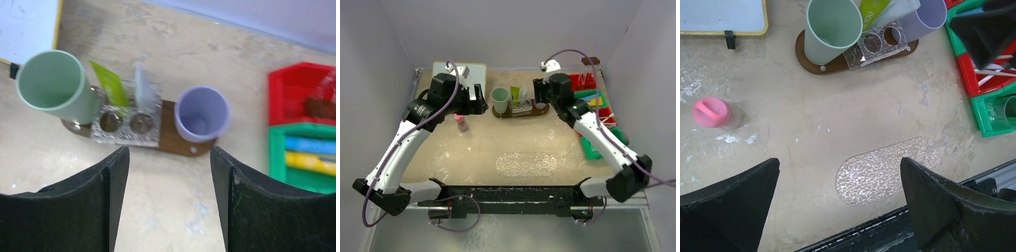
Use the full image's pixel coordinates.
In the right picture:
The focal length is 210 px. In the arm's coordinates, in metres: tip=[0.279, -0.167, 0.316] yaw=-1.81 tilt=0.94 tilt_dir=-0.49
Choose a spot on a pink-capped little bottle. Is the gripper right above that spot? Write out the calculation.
Pink-capped little bottle: at (711, 111)
Where the gripper would land: (798, 148)
Gap right in the picture ≈ -0.125 m
Gap up in the picture ≈ 0.053 m
Picture right, in the arm's axes = (cos(yaw), sin(yaw)) = (cos(-1.81), sin(-1.81)) = (-0.237, -0.972)
Picture up, in the arm's axes = (-sin(yaw), cos(yaw)) = (0.972, -0.237)
Move = gap right × picture right + gap up × picture up = -0.125 × (-0.237, -0.972) + 0.053 × (0.972, -0.237) = (0.081, 0.109) m
Goal = tip + move = (0.279, -0.167) + (0.081, 0.109) = (0.360, -0.058) m
Length of the move = √(0.081² + 0.109²) = 0.136 m
Lined up (within 0.02 m)? 0.136 ≥ 0.02, so no
